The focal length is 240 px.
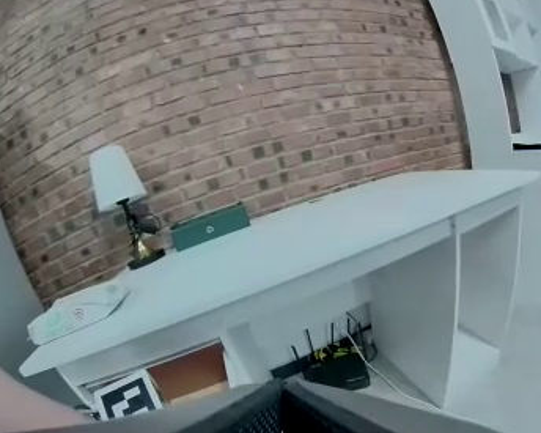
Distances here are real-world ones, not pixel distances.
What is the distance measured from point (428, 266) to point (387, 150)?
0.705 meters

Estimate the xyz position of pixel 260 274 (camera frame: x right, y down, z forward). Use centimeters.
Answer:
(-1.5, 8.3, 33.0)

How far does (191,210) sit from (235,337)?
595mm

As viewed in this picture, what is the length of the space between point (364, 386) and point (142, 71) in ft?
5.163

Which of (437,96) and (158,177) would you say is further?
(437,96)

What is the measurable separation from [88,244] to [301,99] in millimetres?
1029

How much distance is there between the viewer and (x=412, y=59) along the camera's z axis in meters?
1.079

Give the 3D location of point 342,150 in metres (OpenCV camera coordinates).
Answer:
(0.309, -0.295, 1.016)

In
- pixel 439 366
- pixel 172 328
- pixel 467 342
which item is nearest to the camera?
pixel 172 328

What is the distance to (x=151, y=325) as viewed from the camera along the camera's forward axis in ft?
0.891

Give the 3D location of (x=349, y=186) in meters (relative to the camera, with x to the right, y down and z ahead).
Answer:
(0.353, -0.140, 1.037)

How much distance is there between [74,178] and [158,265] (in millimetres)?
533

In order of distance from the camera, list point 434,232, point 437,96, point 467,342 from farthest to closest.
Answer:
point 437,96, point 467,342, point 434,232

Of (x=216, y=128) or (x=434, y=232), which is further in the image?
(x=216, y=128)

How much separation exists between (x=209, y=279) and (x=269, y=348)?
0.717 m

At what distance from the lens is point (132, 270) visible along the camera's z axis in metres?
0.721

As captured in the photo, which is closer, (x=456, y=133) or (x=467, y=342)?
(x=467, y=342)

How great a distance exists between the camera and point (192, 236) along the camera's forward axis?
0.744 meters

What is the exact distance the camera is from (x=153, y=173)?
2.784 ft

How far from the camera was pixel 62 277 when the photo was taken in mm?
774

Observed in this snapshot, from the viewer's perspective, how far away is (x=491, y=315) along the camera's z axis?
2.143ft

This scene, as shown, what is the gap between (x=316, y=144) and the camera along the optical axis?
38.86 inches

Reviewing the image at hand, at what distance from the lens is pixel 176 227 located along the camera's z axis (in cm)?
76.6
